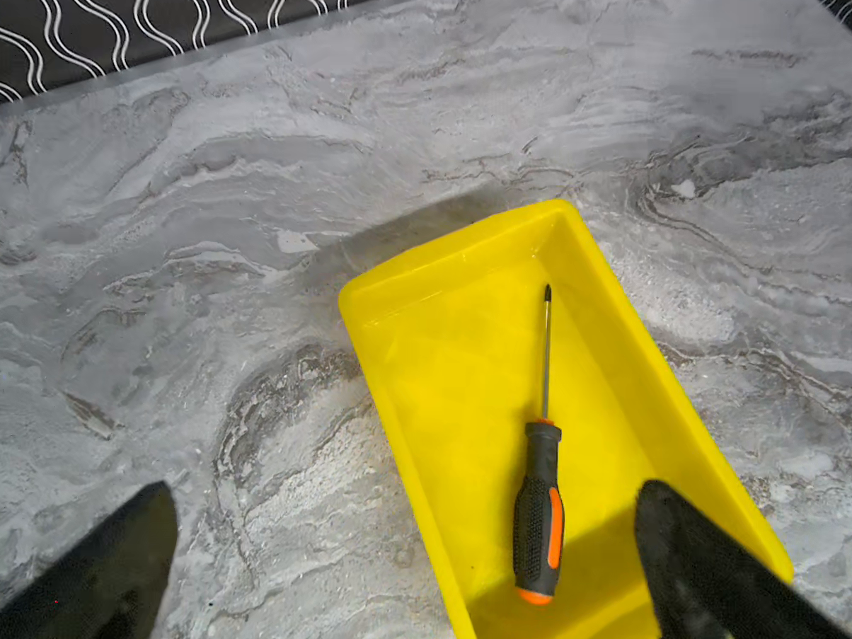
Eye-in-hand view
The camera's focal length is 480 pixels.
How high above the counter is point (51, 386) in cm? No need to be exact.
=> 0 cm
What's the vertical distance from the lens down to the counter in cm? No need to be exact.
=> 37 cm
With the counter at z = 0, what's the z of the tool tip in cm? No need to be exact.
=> 26 cm
